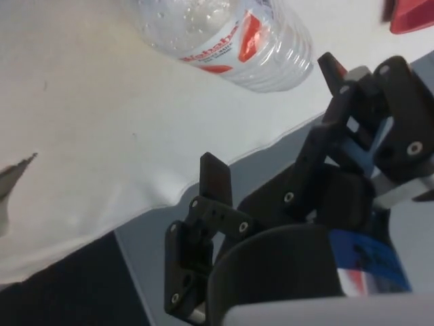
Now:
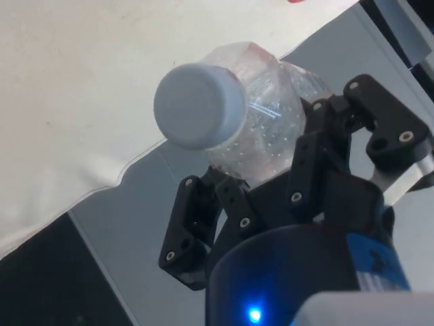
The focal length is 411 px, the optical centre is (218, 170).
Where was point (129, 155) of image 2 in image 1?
[192, 175]
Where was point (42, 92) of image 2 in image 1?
[137, 101]
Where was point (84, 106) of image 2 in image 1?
[169, 121]
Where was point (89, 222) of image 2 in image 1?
[131, 238]
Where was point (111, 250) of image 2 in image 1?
[149, 270]
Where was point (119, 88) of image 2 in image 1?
[205, 106]
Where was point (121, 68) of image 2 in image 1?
[213, 85]
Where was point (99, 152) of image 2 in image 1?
[167, 169]
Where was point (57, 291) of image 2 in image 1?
[93, 305]
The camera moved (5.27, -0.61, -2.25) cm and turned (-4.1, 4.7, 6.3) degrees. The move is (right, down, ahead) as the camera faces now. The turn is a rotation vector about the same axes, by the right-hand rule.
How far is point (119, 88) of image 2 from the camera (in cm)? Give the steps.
In image 1: (205, 106)
Lens distortion: small
Without the rotation = (205, 106) rotated by (4.1, -4.7, -6.3) degrees = (162, 79)
Parallax in x = 162 - 119 = 43 px
Pixels from centre = 162 - 218 = -56 px
Depth = (focal length * move right - pixels from centre * move ahead) / parallax = (411 * 5.27 - (-56) * (-2.25)) / 43 = (2165.97 - 126) / 43 = 2039.97 / 43 = 47.4 cm
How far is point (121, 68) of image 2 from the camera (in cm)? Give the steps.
In image 1: (213, 85)
Lens distortion: small
Without the rotation = (213, 85) rotated by (4.1, -4.7, -6.3) degrees = (168, 56)
Parallax in x = 168 - 121 = 47 px
Pixels from centre = 168 - 218 = -50 px
Depth = (focal length * move right - pixels from centre * move ahead) / parallax = (411 * 5.27 - (-50) * (-2.25)) / 47 = (2165.97 - 112.5) / 47 = 2053.47 / 47 = 43.7 cm
